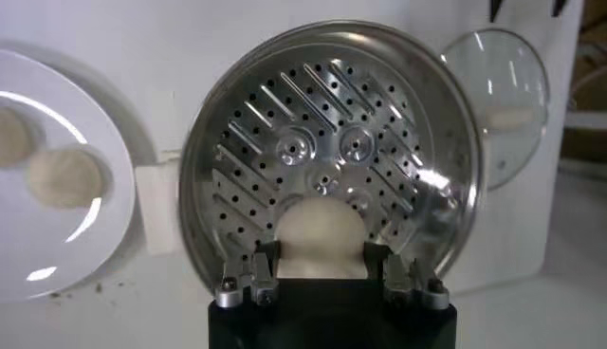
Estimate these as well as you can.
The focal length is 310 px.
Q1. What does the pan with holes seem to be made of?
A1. It seems to be made of shiny metal.

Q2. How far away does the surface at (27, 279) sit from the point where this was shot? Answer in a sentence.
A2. In camera coordinates, the surface at (27, 279) has a depth of 42.3cm.

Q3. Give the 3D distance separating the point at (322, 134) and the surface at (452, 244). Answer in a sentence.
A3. The distance from the point at (322, 134) to the surface at (452, 244) is 18.1cm.

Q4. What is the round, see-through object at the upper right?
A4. A clear lid

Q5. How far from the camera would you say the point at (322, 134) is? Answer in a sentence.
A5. Along the camera's viewing axis, the point at (322, 134) is 33.6cm out.

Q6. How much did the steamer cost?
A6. Can't tell from the photo.

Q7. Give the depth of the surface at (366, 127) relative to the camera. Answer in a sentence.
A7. Along the camera's viewing axis, the surface at (366, 127) is 34.8cm out.

